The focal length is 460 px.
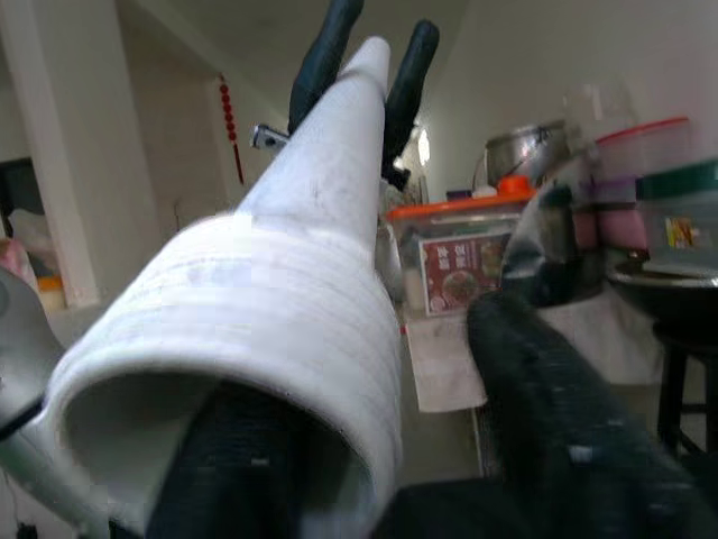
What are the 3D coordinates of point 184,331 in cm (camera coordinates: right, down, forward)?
(-2.6, 1.0, 6.6)

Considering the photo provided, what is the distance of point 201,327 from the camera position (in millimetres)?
66

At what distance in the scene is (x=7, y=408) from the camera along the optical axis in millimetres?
266

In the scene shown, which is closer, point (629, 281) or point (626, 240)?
point (629, 281)

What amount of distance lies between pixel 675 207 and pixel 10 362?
937 mm

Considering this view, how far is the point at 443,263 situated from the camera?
107.3cm

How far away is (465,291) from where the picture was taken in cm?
107.5

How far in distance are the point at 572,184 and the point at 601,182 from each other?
0.095 metres

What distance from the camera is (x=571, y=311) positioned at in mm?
1011

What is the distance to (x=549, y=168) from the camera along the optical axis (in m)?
1.358

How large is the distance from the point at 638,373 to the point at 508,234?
1.375ft

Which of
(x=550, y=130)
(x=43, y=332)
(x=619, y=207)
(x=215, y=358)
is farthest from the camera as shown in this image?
(x=550, y=130)

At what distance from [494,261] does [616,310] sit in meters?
0.279

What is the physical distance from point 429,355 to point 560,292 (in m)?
0.334

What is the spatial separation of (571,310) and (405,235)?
0.410 m

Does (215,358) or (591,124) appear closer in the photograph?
(215,358)

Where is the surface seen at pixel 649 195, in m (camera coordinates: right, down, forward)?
(0.530, -0.122, 0.842)

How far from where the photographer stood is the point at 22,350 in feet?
0.920

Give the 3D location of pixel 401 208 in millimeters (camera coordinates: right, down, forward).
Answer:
(95, -131, 1111)

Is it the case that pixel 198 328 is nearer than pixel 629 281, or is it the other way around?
pixel 198 328

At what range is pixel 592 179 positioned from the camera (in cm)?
106.0

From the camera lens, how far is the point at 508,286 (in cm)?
102.6

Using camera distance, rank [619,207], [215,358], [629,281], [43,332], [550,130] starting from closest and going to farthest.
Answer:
[215,358], [43,332], [629,281], [619,207], [550,130]
